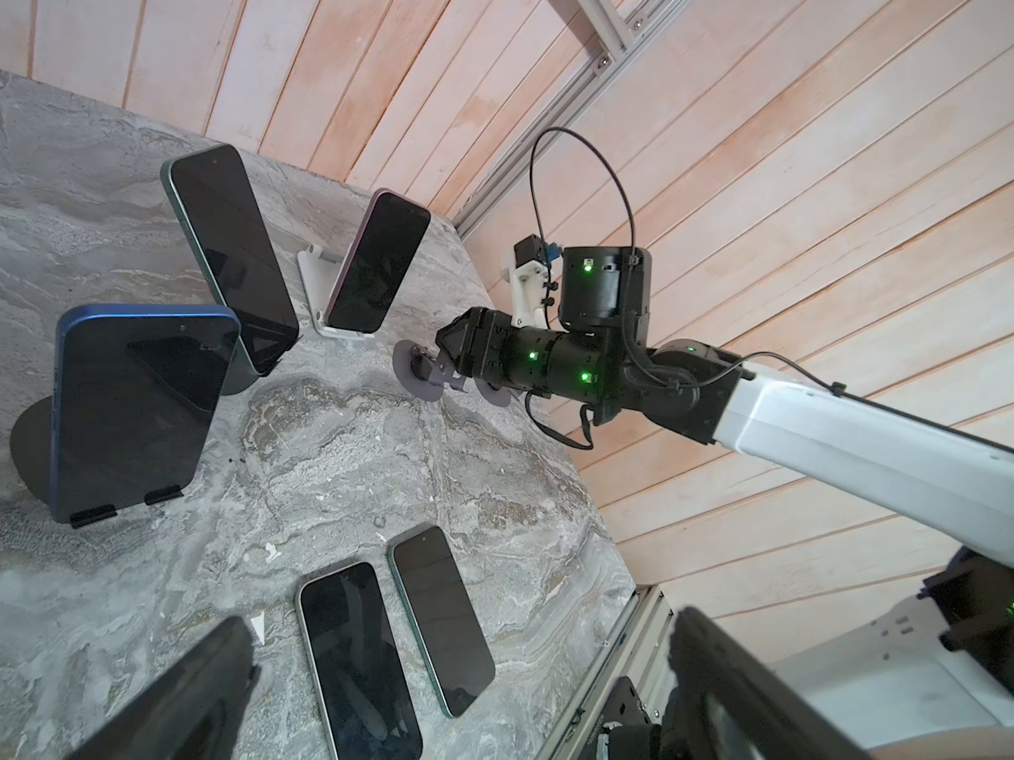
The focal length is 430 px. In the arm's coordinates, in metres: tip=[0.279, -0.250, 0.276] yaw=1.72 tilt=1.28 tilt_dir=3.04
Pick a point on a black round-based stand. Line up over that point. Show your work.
Black round-based stand: at (25, 448)
Spot straight below the gripper: (158, 742)
Gap right in the image ≈ -0.130 m
Gap up in the image ≈ 0.129 m
Image right, in the arm's axes = (cos(yaw), sin(yaw)) = (cos(1.72), sin(1.72)) = (-0.149, 0.989)
Image up, in the arm's axes = (-sin(yaw), cos(yaw)) = (-0.989, -0.149)
Move = gap right · image right + gap up · image up = -0.130 · (-0.149, 0.989) + 0.129 · (-0.989, -0.149) = (-0.108, -0.148) m
Target = tip + move = (0.279, -0.250) + (-0.108, -0.148) = (0.171, -0.398) m
Length of the move = √((-0.108)² + (-0.148)²) = 0.183 m
Lined up before moving (within 0.02 m)? 0.183 ≥ 0.02, so no
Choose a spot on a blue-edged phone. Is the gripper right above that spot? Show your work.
Blue-edged phone: at (141, 408)
Spot straight below the gripper: (158, 742)
Gap right in the image ≈ -0.082 m
Gap up in the image ≈ 0.116 m
Image right, in the arm's axes = (cos(yaw), sin(yaw)) = (cos(1.72), sin(1.72)) = (-0.149, 0.989)
Image up, in the arm's axes = (-sin(yaw), cos(yaw)) = (-0.989, -0.149)
Move = gap right · image right + gap up · image up = -0.082 · (-0.149, 0.989) + 0.116 · (-0.989, -0.149) = (-0.103, -0.098) m
Target = tip + move = (0.279, -0.250) + (-0.103, -0.098) = (0.176, -0.348) m
Length of the move = √((-0.103)² + (-0.098)²) = 0.142 m
Lined up (within 0.02 m)? 0.142 ≥ 0.02, so no
